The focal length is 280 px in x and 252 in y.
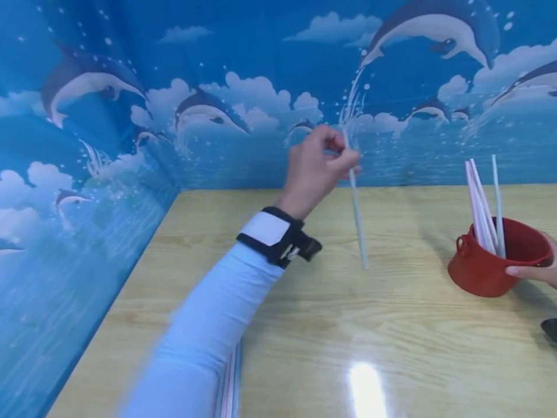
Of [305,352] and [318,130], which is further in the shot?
[305,352]

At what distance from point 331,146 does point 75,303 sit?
49.2 centimetres

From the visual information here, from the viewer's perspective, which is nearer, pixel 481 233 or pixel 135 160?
pixel 481 233

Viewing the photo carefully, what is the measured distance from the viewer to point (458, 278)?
46.4 centimetres

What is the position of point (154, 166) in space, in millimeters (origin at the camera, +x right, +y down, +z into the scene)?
(-281, -107, 622)

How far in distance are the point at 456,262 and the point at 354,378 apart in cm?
26.0

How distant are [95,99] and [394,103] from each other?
522mm

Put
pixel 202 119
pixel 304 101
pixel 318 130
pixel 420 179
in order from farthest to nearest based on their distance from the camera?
pixel 420 179, pixel 202 119, pixel 304 101, pixel 318 130

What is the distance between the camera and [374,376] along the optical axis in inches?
14.93

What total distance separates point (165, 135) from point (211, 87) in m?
0.166

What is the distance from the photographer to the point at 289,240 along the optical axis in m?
0.295

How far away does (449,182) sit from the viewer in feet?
2.105

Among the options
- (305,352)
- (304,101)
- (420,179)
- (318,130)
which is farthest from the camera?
(420,179)

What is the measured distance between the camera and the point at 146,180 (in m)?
0.625

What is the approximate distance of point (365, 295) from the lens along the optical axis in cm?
47.2

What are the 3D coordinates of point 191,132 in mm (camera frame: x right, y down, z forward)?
(-186, -182, 590)

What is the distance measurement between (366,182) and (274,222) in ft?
1.512

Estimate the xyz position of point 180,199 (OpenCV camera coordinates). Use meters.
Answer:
(-0.260, -0.027, 0.729)

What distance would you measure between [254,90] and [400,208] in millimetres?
408

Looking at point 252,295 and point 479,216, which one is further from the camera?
point 479,216

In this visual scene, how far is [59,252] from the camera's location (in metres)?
0.445

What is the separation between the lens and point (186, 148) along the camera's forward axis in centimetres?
62.4

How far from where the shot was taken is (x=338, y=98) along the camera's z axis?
1.602 feet
